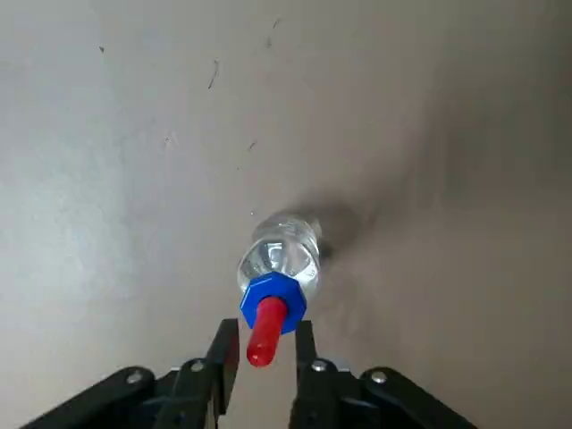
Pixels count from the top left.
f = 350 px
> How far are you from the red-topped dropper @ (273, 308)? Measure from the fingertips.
2.5 cm
